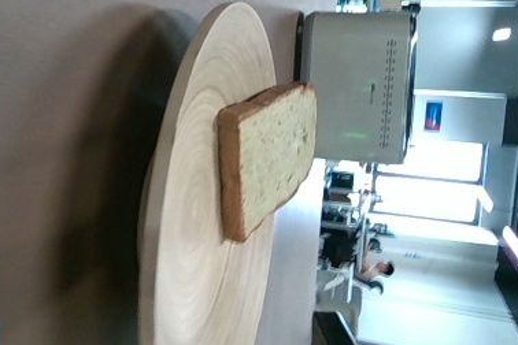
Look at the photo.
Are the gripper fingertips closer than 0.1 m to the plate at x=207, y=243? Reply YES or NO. NO
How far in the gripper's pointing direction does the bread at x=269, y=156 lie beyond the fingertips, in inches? Something like 11 in.
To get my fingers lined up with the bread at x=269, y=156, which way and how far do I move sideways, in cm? Maybe 7 cm right.
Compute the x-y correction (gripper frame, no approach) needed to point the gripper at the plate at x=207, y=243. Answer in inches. You'd move 1 in right and 2 in down.
